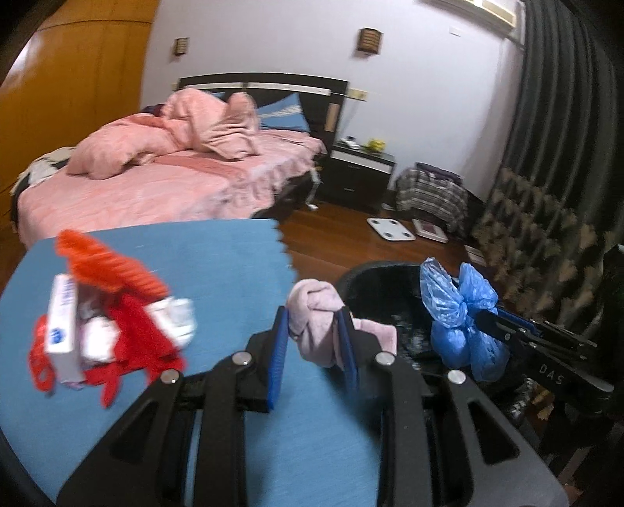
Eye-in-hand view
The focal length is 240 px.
The distance between the lens and the surface at (445, 128) is 166.0 centimeters.
Seen from the camera, the surface at (415, 144) lies at a depth of 182.1 centimeters.
In this image, the depth of the surface at (113, 222) is roughly 44.8 centimeters.
The distance from the camera to the surface at (334, 148) is 170.7 centimeters.
Between the surface at (188, 347) and the surface at (256, 384), the object deeper in the scene is the surface at (188, 347).
The surface at (205, 174) has a depth from the camera of 79.8 centimeters.
